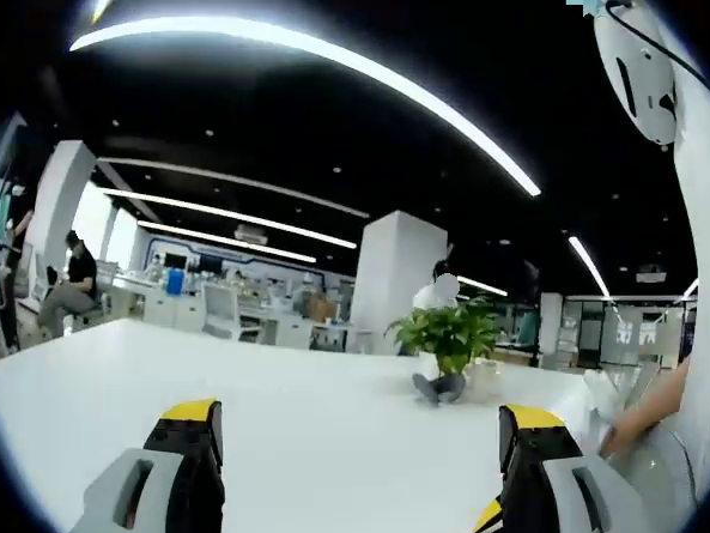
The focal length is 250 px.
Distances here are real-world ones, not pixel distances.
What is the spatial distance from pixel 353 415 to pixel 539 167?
2.588 m

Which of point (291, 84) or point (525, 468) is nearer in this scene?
point (525, 468)

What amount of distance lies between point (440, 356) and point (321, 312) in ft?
8.051

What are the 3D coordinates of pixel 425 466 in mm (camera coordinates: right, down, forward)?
(110, 319, 301)

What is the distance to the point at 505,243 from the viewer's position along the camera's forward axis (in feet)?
11.566

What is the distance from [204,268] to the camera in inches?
182.32

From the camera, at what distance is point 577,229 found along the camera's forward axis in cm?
248.2

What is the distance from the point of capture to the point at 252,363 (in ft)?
2.489

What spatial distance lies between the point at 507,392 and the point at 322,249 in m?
4.810

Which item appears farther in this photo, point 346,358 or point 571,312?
point 571,312

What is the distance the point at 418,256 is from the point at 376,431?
310.5 cm

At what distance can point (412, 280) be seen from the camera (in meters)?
3.291

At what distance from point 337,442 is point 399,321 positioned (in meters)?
0.550

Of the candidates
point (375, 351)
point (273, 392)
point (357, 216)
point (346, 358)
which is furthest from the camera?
point (357, 216)

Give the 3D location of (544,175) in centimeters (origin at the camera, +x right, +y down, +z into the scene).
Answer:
(189.7, -96.1, 192.4)

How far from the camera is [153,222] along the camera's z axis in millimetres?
4427

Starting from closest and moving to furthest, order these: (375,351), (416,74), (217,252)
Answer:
(416,74) → (375,351) → (217,252)

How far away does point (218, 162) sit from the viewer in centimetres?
276.4

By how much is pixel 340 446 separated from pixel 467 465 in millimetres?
223

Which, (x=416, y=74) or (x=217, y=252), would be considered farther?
(x=217, y=252)

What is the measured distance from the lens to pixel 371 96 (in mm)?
1727

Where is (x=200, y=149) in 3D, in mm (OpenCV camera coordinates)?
(-1905, -1462, 2454)

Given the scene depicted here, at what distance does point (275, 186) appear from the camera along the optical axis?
3372 mm
